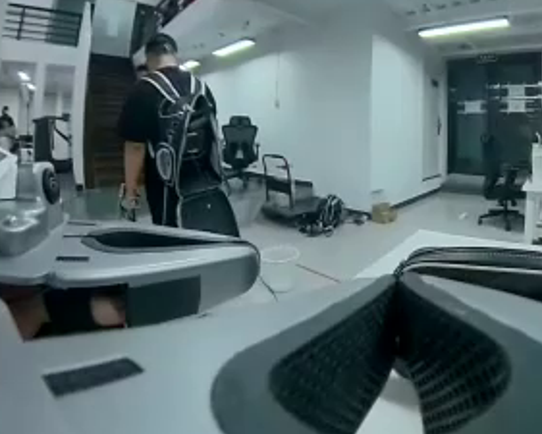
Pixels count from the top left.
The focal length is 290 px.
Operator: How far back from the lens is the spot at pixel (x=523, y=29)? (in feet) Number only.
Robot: 7.6
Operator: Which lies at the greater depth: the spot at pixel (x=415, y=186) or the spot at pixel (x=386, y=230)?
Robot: spot at pixel (x=415, y=186)
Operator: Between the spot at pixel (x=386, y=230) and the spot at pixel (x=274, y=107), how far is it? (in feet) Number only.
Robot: 8.9
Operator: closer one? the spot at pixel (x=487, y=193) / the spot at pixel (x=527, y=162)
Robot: spot at pixel (x=487, y=193)
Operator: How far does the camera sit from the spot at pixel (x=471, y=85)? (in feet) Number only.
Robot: 11.8
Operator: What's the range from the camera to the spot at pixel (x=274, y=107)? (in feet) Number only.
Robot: 15.0
